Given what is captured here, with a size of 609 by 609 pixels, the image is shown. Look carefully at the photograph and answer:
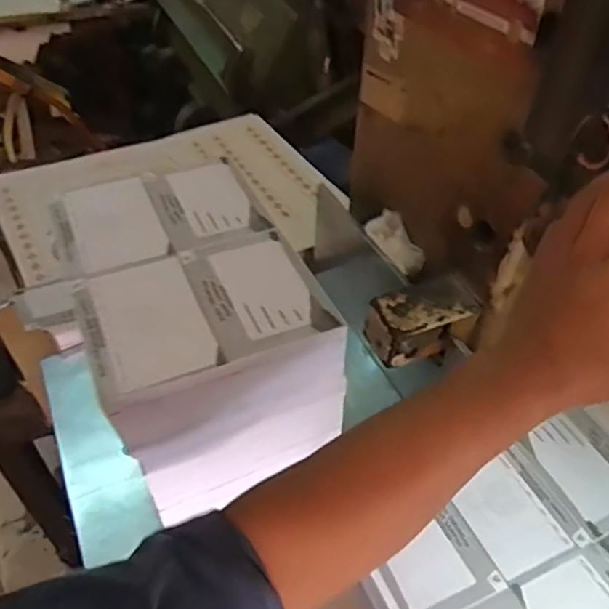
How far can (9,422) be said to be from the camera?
35.97 inches

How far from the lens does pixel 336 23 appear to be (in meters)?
1.35

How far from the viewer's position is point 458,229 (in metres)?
0.63

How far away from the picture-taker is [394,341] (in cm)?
59.2

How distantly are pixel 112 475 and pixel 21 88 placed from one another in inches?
69.15

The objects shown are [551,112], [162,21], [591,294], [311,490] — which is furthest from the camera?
[162,21]

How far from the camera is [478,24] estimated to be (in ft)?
1.74

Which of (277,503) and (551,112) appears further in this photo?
(551,112)

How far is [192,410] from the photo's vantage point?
0.49 meters

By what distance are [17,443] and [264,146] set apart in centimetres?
72.0

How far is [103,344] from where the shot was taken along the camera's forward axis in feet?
1.56

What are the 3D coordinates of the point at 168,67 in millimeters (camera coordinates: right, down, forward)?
(-453, -780, 1964)

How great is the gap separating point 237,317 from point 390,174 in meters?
0.32

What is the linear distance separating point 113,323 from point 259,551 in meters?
0.24

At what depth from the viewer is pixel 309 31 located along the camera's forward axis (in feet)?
4.22

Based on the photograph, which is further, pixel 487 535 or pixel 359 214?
pixel 359 214

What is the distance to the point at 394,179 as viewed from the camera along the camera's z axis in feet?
2.35

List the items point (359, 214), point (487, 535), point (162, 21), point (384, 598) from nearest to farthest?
point (384, 598), point (487, 535), point (359, 214), point (162, 21)

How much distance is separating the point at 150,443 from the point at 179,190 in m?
0.29

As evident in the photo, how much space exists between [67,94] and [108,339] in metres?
1.88

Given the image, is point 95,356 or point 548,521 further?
point 548,521

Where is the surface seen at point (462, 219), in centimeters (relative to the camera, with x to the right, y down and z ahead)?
(16.2, -8.6, 60.6)

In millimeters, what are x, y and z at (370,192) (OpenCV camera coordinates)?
(85, -145, 774)
